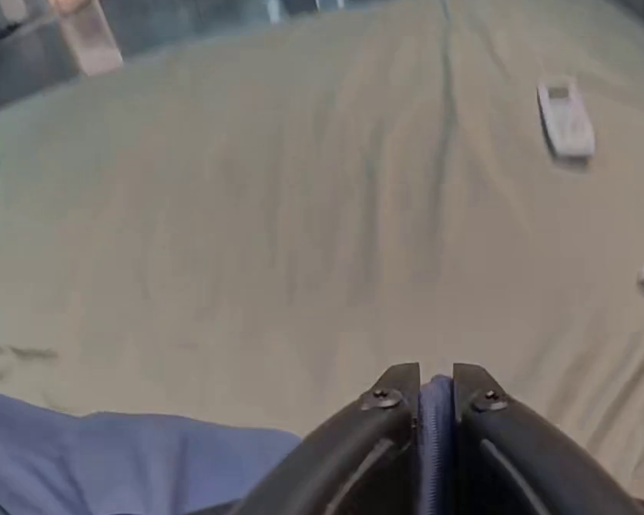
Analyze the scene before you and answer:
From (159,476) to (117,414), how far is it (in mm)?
97

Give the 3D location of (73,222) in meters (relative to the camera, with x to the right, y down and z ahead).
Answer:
(-0.351, -0.035, 0.563)

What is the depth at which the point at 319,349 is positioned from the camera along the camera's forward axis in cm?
35.2

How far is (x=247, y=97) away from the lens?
2.149 ft

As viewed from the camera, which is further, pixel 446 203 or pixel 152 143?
pixel 152 143

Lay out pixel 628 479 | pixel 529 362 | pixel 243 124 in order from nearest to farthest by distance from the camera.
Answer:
pixel 628 479 < pixel 529 362 < pixel 243 124

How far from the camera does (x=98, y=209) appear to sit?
56.5 centimetres

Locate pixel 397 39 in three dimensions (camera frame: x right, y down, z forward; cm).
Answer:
(11.6, -36.5, 66.6)

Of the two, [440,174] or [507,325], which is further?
[440,174]

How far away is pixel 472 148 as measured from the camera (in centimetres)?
44.6

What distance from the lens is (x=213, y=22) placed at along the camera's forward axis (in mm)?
2789

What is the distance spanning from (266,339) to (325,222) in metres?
0.133

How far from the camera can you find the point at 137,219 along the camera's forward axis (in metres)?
0.526

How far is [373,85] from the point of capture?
0.583 m

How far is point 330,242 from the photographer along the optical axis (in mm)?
420

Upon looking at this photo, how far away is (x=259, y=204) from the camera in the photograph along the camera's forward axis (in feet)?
1.577

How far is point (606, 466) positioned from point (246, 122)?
578 millimetres

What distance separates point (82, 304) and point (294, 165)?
0.295 m

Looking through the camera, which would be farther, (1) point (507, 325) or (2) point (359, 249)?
(2) point (359, 249)

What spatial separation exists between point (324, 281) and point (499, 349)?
0.162 m

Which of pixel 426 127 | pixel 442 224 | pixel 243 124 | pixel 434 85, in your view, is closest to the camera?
pixel 442 224

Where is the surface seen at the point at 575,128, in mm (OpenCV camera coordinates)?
(278, -140, 412)
